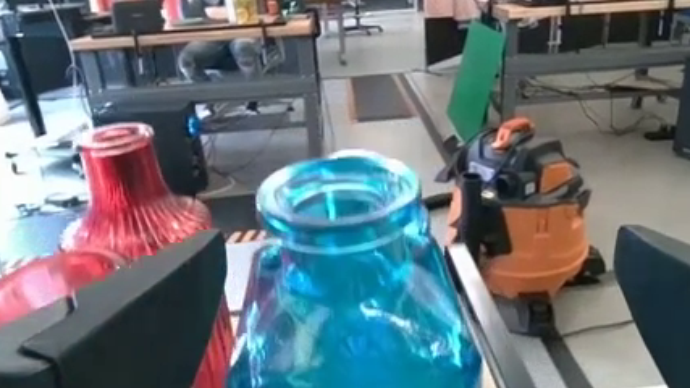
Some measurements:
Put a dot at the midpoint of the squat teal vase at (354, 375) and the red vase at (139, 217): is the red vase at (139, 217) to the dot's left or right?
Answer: left
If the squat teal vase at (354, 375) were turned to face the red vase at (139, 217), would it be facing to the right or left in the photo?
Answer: left
